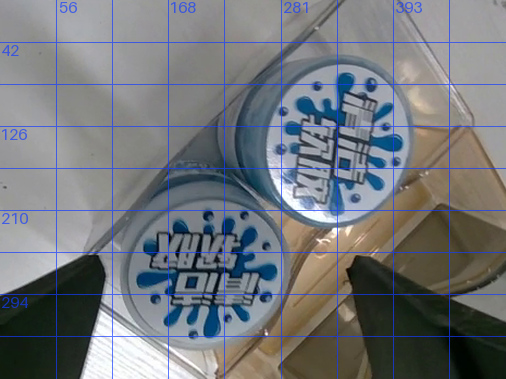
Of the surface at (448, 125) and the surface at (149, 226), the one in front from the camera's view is the surface at (149, 226).
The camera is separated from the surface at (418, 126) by 0.255 meters.
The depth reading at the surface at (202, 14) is 0.200 meters.
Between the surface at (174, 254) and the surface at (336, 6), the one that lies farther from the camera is the surface at (336, 6).
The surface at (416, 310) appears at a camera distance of 0.095 meters.
